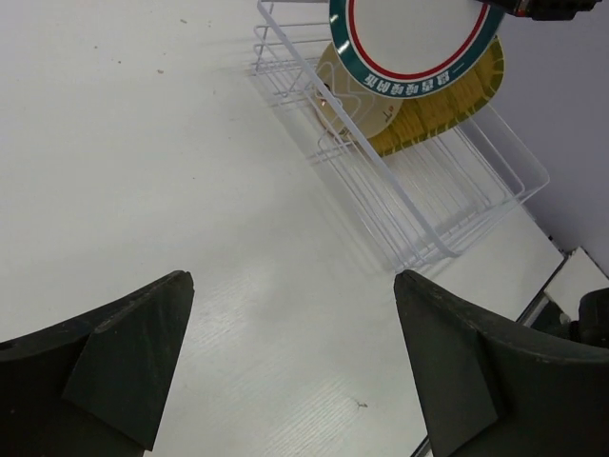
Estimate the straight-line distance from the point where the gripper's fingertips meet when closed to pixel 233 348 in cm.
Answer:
23.7

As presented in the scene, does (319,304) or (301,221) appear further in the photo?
(301,221)

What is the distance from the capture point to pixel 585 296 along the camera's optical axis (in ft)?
1.580

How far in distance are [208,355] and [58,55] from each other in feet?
1.261

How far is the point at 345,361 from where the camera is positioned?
1.312 feet

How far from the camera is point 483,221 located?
627 mm

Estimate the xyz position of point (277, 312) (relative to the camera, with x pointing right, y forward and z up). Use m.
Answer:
(-0.032, 0.393, -0.083)

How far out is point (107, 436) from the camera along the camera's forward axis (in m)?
0.088

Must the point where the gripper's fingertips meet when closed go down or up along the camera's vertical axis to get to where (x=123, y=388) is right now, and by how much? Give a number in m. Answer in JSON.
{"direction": "down", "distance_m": 0.024}

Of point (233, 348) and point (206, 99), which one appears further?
point (206, 99)

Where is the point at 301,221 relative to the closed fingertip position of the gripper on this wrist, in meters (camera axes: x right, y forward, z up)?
(-0.002, 0.314, 0.032)

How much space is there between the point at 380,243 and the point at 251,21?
43.1 cm

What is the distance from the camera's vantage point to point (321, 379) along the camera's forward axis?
0.379 m

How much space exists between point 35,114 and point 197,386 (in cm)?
32.2

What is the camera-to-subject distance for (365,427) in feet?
1.229

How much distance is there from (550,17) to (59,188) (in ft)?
1.517

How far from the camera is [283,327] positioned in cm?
38.8

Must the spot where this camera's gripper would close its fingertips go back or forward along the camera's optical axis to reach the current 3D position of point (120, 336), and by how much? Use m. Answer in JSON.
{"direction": "back", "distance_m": 0.056}

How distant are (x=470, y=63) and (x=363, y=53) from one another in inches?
4.60

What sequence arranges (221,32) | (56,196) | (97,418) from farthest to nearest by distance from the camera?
(221,32) > (56,196) > (97,418)

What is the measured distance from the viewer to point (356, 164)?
558 mm

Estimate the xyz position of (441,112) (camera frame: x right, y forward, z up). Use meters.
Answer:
(0.178, 0.491, 0.161)

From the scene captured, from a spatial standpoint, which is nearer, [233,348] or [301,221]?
[233,348]

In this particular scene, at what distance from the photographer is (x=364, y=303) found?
0.446m

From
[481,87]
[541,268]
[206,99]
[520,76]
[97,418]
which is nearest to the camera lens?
[97,418]

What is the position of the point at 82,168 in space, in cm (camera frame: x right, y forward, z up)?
(-22.9, 37.6, 6.6)

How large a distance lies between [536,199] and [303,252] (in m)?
0.556
